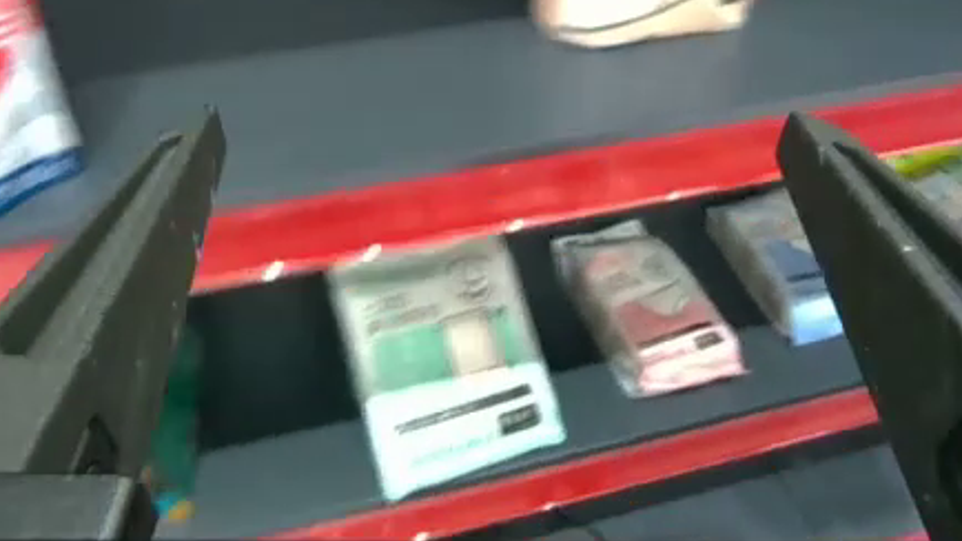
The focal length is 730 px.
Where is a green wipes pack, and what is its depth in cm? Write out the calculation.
Pixel: (431, 307)
Opposite edges: (354, 386), (534, 337)
Span in the image = √((534 − 354)² + (386 − 337)²) = 187 px
True span ≈ 18.4 cm
Distance from the camera = focal length × true span / span in the image = 730 × 18.4 / 187 = 71.8 cm
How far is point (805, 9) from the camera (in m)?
0.523
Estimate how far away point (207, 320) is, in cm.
83.6
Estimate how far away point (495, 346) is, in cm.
73.2
